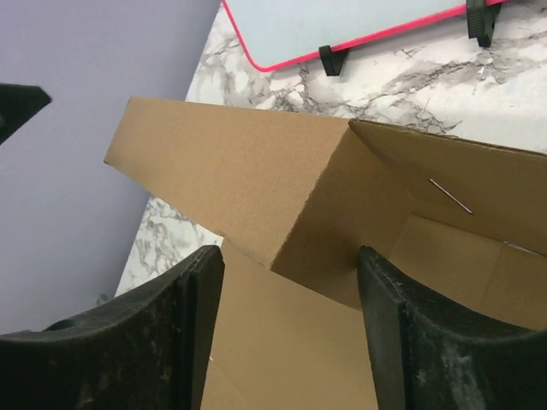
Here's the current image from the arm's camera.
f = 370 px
(1) Would the gripper have to move left or right to meet the whiteboard located at (282, 26)?
Solution: left
(2) How far do the fingertips need to slide left or right to match up with the cardboard located at (240, 175), in mm?
Solution: 21 millimeters to the left
(3) How far ahead of the fingertips is the whiteboard located at (282, 26), measured along the gripper's pointing direction, in mm?
Solution: 335 millimeters
(4) How far ahead along the tool axis is the cardboard located at (240, 175) from the TCP, in mm?
Solution: 30 millimeters
